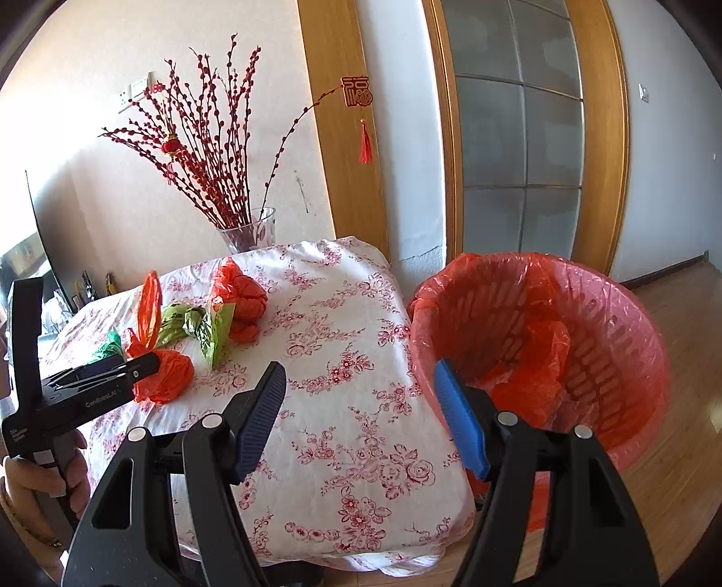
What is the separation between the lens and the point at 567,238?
1.255 m

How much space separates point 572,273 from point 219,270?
43.3 centimetres

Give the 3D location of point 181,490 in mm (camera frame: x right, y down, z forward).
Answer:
(-129, 142, 131)

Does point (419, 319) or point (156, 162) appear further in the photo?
point (156, 162)

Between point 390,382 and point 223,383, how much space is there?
5.84 inches

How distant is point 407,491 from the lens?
0.439 ft

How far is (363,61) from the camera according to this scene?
0.562m

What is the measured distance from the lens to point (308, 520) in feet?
0.401

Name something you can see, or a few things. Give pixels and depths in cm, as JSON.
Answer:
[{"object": "red-lined bin", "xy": [587, 343], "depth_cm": 27.3}]

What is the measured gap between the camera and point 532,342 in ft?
1.091

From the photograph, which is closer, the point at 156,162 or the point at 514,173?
the point at 156,162

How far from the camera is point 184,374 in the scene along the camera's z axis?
0.707 ft

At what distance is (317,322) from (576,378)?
36.2cm

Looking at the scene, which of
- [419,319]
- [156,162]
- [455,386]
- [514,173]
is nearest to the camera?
[455,386]

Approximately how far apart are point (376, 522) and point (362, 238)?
0.794m

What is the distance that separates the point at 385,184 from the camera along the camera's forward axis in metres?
0.783

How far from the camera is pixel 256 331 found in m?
0.272

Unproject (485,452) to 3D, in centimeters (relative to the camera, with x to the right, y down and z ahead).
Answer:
(3.5, 4.4, 6.3)
